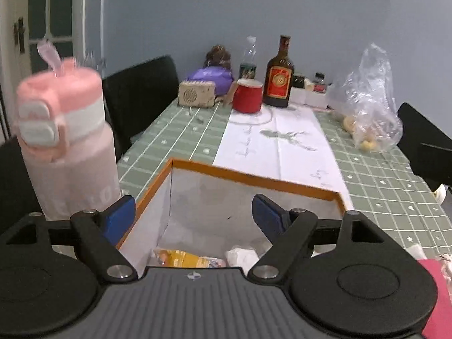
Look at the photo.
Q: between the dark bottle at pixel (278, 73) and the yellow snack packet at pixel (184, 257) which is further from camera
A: I'd go with the dark bottle.
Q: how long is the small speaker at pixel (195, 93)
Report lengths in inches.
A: My estimate is 4.4 in.
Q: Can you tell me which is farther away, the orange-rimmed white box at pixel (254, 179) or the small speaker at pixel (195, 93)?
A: The small speaker is farther.
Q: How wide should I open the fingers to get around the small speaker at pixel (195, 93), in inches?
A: Best guess: 3.1 in.
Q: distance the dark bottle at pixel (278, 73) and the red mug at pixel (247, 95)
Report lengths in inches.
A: About 6.3 in.
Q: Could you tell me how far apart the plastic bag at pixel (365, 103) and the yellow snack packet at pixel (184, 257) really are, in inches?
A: Roughly 25.1 in.
